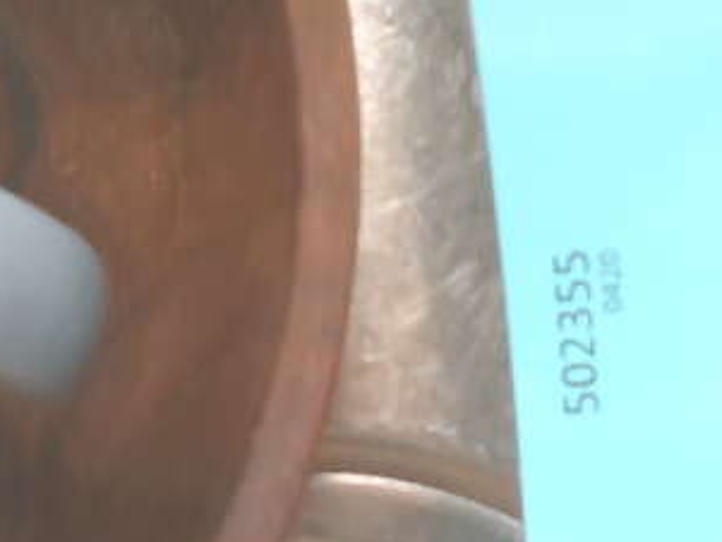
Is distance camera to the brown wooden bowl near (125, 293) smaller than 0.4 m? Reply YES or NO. YES
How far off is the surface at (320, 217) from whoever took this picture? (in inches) approximately 5.4 in
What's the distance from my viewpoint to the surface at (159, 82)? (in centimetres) approximately 16.6 cm
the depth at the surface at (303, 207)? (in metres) approximately 0.138 m
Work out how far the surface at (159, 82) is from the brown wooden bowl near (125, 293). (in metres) approximately 0.025 m
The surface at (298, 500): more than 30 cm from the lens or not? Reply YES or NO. NO
